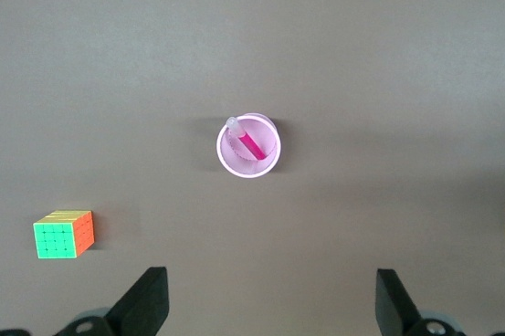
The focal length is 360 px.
Prompt: How far ahead along the tool axis is the pink marker from the TCP (centimeters)?
Response: roughly 33.7 centimeters

Prompt: How far ahead along the tool axis is the pink cup from the TCP (centimeters)?
Response: roughly 41.7 centimeters

Prompt: sideways and vertical correction to aim the gripper at the pink cup (centimeters)?
Response: left: 8.6 centimeters, up: 2.4 centimeters

Prompt: how far is the pink marker off the gripper centerline, left or right (centimeters)?
Response: left: 7.2 centimeters

Prompt: In the gripper's own coordinates, how far up or down is the pink marker from its approach axis (centimeters)?
Response: up: 7.1 centimeters

